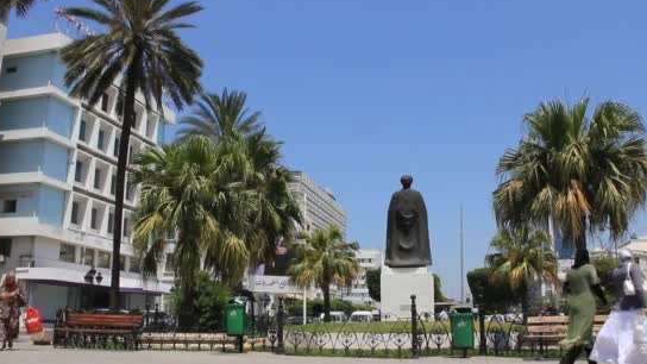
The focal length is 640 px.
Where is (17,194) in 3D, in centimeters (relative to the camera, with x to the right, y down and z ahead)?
(-2275, 93, 4697)

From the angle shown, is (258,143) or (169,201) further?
(258,143)

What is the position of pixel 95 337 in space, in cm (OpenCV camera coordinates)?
(-648, 441, 1799)

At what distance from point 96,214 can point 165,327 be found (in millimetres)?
35473

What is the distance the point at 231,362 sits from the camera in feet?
43.0

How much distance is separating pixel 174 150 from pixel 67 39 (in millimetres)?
30732

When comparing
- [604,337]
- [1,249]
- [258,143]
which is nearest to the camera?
[604,337]

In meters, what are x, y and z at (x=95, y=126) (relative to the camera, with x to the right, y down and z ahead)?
(-19.18, -4.65, 53.37)

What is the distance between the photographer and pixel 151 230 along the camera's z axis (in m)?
20.8

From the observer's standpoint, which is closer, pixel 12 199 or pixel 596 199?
pixel 596 199

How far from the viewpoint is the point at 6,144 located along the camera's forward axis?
4800 centimetres

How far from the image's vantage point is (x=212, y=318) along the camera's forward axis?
2293 centimetres

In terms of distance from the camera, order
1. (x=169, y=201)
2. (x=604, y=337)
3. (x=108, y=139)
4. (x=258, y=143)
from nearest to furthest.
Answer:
(x=604, y=337) → (x=169, y=201) → (x=258, y=143) → (x=108, y=139)

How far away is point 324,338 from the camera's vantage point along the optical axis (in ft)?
53.8

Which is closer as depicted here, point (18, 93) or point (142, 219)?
point (142, 219)

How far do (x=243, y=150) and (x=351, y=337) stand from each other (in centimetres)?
1169

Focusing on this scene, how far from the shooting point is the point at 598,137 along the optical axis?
16.3 m

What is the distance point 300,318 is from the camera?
52695 millimetres

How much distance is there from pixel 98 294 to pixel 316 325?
36786 millimetres

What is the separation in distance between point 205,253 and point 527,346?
446 inches

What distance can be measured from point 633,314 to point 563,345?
1.11 m

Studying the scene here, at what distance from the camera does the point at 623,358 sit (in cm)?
926

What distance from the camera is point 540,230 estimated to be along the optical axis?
642 inches
